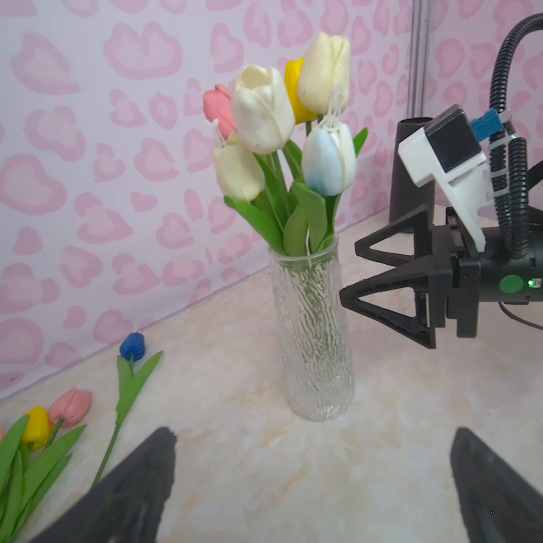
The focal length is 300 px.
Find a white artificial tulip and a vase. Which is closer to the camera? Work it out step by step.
White artificial tulip: at (262, 110), depth ≈ 16.2 cm
Vase: at (307, 278), depth ≈ 26.4 cm
Comparison: 16.2 < 26.4
Answer: white artificial tulip
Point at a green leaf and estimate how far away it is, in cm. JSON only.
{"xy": [259, 219], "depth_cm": 23.8}
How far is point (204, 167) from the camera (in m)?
0.528
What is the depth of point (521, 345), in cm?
40.3
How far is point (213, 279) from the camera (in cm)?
60.8
